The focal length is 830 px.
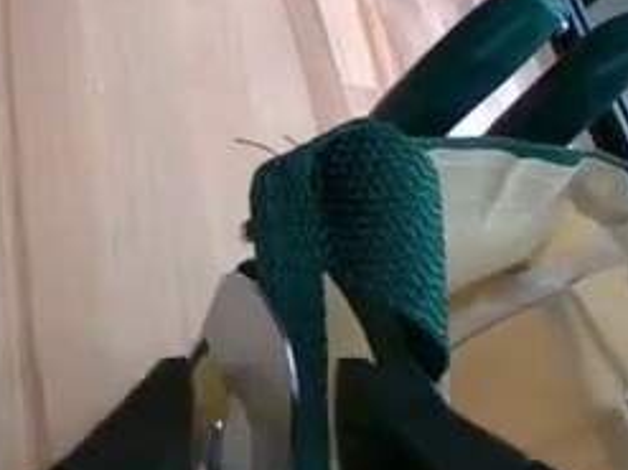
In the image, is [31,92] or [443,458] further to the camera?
[31,92]

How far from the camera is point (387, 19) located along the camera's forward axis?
0.463 metres

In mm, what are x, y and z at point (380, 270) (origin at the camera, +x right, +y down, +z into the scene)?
(10, 6, 131)

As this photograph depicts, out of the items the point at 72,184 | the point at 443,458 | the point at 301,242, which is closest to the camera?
the point at 443,458

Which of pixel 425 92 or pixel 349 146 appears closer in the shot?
pixel 349 146

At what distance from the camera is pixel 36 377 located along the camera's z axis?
0.252m

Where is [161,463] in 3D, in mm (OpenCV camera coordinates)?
(-14, 21, 73)

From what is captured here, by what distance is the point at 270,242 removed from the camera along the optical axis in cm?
12.8

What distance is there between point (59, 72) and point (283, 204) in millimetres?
218

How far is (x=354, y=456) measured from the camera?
9.6cm

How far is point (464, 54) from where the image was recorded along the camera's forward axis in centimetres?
17.4

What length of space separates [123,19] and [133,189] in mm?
86

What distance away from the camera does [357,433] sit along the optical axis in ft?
0.311

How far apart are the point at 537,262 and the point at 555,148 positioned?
3.6 cm

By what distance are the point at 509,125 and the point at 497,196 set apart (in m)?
0.016

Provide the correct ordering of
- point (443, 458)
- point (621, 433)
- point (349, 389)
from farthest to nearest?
point (621, 433)
point (349, 389)
point (443, 458)

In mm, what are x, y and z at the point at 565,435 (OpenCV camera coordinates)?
(65, 53, 226)

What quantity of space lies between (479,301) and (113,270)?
0.421 ft

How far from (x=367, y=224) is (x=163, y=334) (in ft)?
0.556

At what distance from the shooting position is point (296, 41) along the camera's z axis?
41.0 centimetres

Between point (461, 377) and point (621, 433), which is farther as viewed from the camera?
point (461, 377)

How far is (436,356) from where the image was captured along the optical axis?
135mm

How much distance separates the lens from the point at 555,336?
226 mm
